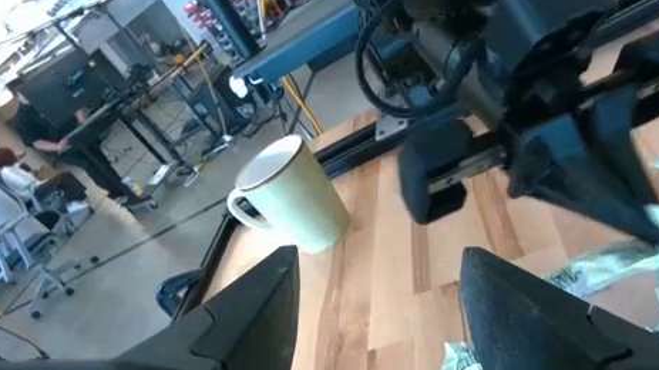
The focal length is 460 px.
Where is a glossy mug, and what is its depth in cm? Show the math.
Location: (295, 194)
Opposite edges: (254, 155), (315, 253)
Size in pixels = √((315 − 254)² + (253 − 155)²) = 115 px
True size ≈ 13.7 cm
Distance = focal length × true size ÷ size in pixels = 460 × 13.7 ÷ 115 = 54.8 cm
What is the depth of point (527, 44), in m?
0.220
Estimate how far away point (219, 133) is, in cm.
422.4
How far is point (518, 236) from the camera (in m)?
0.384
